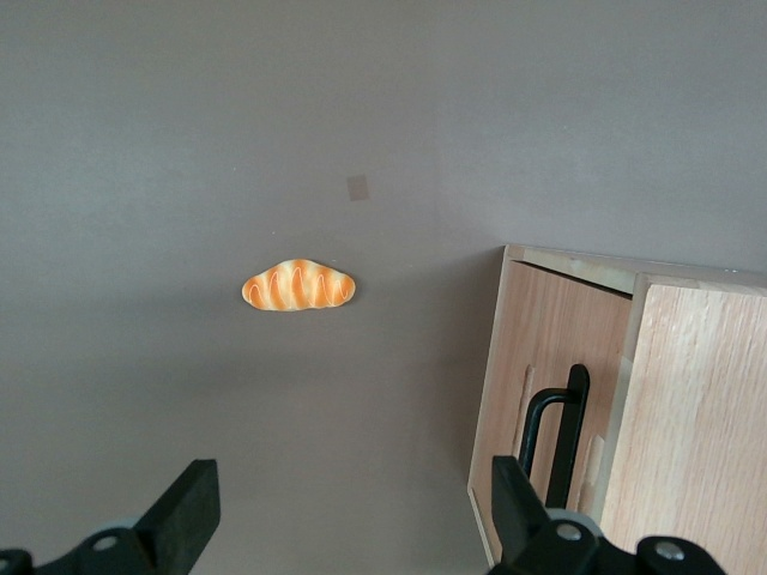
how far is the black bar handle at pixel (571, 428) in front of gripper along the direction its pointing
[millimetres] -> 165 mm in the pointing direction.
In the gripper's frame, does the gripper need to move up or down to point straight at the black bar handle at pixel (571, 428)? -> Move the gripper down.
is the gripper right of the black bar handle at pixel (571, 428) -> no
